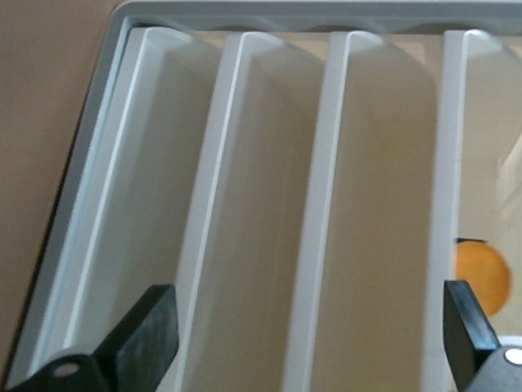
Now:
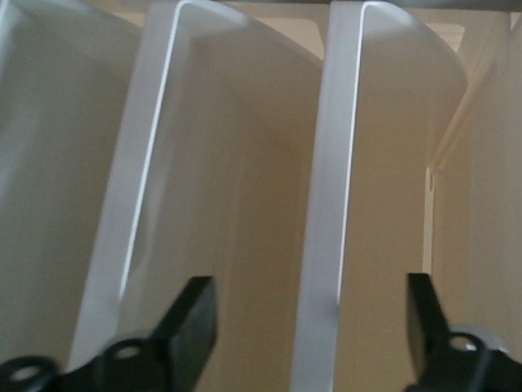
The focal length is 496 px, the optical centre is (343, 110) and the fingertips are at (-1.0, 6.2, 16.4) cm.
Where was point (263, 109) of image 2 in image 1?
[297, 102]
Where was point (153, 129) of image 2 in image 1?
[226, 122]
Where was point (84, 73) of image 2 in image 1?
[184, 80]
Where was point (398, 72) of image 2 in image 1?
[382, 75]
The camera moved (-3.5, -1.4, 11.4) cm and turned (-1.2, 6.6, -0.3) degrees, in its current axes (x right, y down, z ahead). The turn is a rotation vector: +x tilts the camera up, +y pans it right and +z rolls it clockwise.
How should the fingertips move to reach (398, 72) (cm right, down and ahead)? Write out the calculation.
Same point in image 1: (382, 75)
Lens distortion: small
Corrected for the turn = (382, 75) rotated by (1.2, -6.6, 0.3) degrees = (325, 65)
Disparity in x = 325 - 398 = -73 px
Pixels from centre = 325 - 343 = -18 px
Depth = (focal length * move right - pixels from centre * move ahead) / disparity = (496 * (-3.5) - (-18) * 11.4) / (-73) = (-1736 - (-205.2)) / (-73) = -1530.8 / (-73) = 21.0 cm
Right of the camera = (x - centre x) * depth / focal length = (398 - 343) * 21.0 / 496 = 2.3 cm
Down from the camera = (y - centre y) * depth / focal length = (72 - 110) * 21.0 / 496 = -1.6 cm
Offset = (right, down, depth) - fingertips = (2.3, -1.6, 21.0) - (-1.0, 6.2, 16.4) = (3.3, -7.8, 4.6) cm
Between the fingers? no
